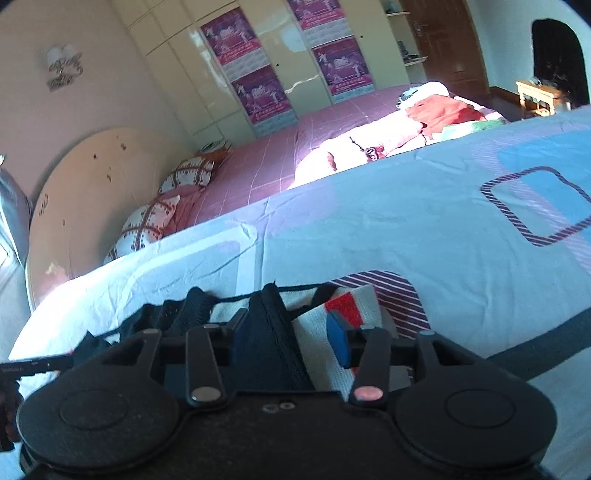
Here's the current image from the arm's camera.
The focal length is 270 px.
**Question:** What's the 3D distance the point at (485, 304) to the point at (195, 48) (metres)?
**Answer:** Around 2.675 m, point to point.

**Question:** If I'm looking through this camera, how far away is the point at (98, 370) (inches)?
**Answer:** That's 2.3 in.

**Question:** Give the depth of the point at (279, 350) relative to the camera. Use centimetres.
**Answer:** About 18.1 cm.

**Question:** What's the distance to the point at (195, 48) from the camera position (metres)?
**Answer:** The depth is 1.845 m.

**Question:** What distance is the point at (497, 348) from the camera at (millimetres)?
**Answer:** 129 mm.

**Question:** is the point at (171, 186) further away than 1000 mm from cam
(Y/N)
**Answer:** Y

